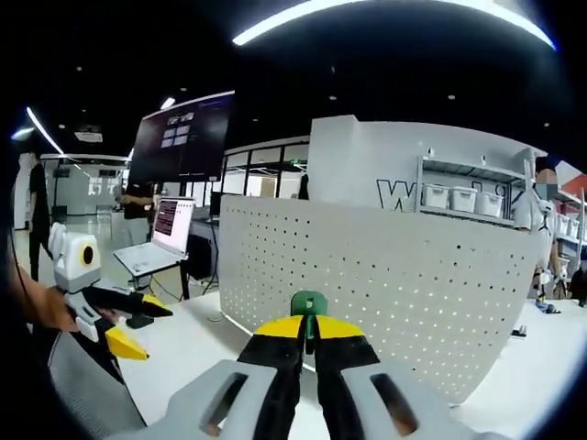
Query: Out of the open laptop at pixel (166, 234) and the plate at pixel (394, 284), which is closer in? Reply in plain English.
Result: Pretty sure it's the plate.
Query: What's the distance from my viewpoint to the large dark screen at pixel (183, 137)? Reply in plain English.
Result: 59.2 cm or so.
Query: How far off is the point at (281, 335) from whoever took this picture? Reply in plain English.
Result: 8.0 cm.
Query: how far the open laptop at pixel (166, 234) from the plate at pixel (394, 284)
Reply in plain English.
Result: I'd say 89.8 cm.
